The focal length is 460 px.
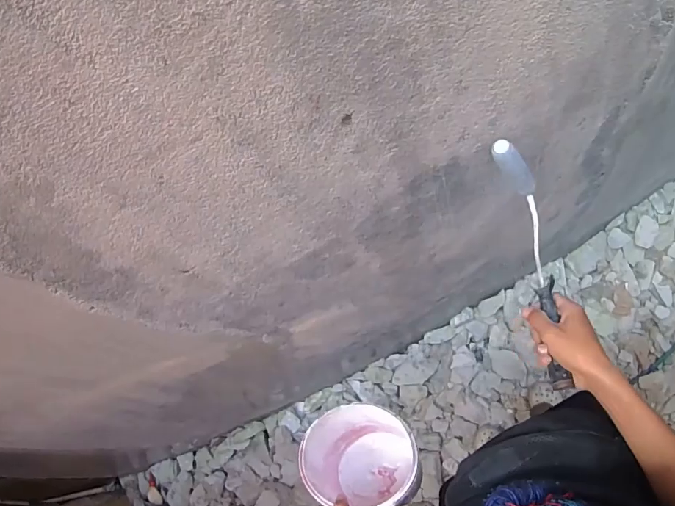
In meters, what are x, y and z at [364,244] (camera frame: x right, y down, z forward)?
(0.043, -0.015, 0.734)

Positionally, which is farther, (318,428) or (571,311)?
(318,428)

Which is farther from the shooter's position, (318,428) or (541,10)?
(318,428)

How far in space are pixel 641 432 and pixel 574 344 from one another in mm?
127

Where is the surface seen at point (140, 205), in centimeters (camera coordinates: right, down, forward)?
(-20.8, -4.5, 44.4)

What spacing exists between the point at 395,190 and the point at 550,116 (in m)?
0.272

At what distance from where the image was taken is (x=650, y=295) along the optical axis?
134.0 centimetres

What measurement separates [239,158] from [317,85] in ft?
0.362

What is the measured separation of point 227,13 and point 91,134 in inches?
6.14

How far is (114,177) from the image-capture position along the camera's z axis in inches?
15.48

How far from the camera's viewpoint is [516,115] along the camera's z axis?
1.915ft

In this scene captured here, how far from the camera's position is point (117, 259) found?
1.643 feet

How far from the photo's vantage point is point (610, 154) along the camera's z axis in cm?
88.2

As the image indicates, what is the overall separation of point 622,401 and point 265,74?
1.558 feet

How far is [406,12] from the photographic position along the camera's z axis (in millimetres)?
365

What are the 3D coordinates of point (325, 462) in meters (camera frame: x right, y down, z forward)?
(-0.031, 0.334, 0.672)

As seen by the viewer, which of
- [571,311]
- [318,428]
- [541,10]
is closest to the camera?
[541,10]

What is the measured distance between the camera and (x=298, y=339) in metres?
0.986

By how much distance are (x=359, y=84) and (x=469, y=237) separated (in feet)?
1.915

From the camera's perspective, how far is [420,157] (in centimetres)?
58.9

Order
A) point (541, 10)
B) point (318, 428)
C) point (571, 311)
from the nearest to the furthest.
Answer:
1. point (541, 10)
2. point (571, 311)
3. point (318, 428)

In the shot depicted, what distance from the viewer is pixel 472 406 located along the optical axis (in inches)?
55.38
